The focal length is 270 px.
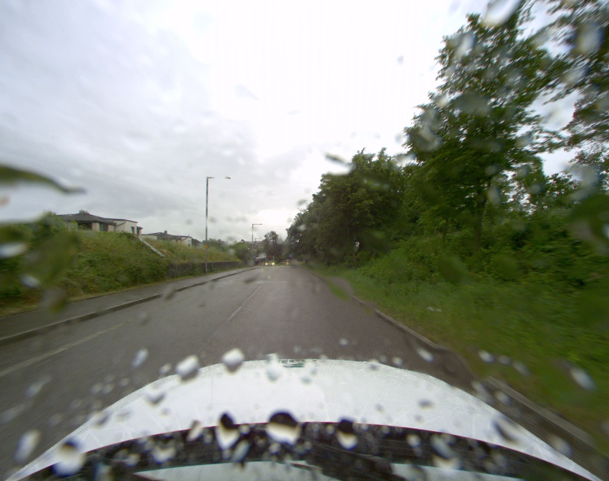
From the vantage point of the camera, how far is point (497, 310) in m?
4.99

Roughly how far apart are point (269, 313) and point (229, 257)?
102ft

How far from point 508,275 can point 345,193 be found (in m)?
14.5

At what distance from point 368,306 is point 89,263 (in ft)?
35.1

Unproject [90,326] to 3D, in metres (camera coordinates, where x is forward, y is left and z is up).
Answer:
(5.74, 4.77, -1.87)

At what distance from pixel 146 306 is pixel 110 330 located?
2709 millimetres

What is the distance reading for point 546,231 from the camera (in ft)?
24.9

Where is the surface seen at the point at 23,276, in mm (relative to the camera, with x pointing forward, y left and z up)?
(7284, 7950, -990)

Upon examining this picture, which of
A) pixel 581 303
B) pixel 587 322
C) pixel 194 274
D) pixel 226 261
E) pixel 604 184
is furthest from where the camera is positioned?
pixel 604 184

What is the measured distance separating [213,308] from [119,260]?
23.6 ft

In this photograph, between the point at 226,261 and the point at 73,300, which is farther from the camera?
the point at 226,261

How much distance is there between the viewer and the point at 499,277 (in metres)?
6.88

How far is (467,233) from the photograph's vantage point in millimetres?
11801

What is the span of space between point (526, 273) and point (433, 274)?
253 cm

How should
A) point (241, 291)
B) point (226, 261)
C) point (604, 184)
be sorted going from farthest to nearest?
point (604, 184), point (226, 261), point (241, 291)

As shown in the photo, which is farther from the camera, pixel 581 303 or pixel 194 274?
pixel 194 274

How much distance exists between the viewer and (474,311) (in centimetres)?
558

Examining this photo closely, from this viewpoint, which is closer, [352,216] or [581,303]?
[581,303]

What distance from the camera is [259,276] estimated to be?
2033cm

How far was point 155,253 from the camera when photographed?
15.3 m

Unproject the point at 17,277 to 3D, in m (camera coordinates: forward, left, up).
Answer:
(6.94, 7.75, -0.98)

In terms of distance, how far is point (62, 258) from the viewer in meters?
9.15

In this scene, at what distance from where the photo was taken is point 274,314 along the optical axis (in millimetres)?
6832
